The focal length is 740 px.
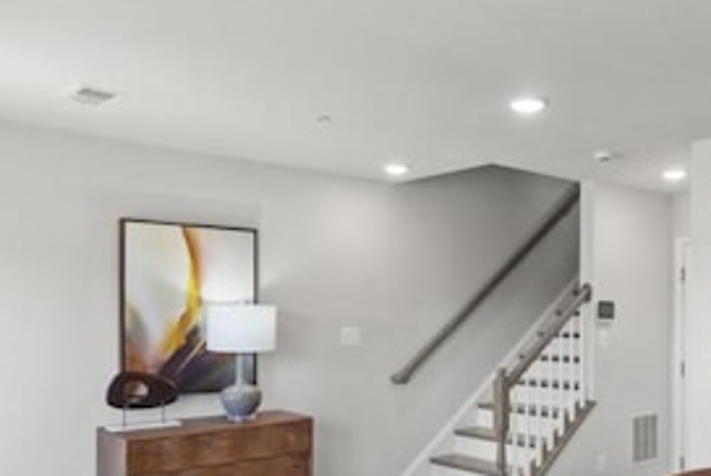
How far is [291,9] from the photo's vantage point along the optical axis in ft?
8.21

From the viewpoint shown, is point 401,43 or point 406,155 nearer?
point 401,43

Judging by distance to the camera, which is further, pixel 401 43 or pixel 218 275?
pixel 218 275

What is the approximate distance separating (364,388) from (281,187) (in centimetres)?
148

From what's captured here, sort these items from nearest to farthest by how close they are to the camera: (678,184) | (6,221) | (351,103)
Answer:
(351,103) → (6,221) → (678,184)

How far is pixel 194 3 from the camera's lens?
2524 mm

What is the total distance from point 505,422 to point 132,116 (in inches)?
107

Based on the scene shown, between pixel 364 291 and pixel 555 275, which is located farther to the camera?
pixel 555 275

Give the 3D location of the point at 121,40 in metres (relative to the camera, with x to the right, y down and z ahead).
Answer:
(-0.77, -0.66, 2.89)

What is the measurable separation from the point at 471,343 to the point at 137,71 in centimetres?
345

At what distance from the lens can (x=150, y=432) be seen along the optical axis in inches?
159

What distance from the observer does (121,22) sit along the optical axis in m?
2.72

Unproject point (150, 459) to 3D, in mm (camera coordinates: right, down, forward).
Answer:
(-1012, 1139, 3925)

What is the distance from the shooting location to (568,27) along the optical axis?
2.48 meters

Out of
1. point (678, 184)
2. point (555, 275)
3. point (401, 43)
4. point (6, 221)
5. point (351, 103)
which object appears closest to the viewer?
point (401, 43)

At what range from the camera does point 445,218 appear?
18.8 ft

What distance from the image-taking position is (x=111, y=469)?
4032mm

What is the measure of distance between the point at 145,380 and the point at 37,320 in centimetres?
59

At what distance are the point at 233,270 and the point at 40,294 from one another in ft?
3.36

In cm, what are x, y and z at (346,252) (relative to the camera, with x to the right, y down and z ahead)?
(-3, 12, 521)

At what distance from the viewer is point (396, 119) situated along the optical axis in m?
3.69

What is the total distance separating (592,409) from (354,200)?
2.19 meters

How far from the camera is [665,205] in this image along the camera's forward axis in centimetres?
543
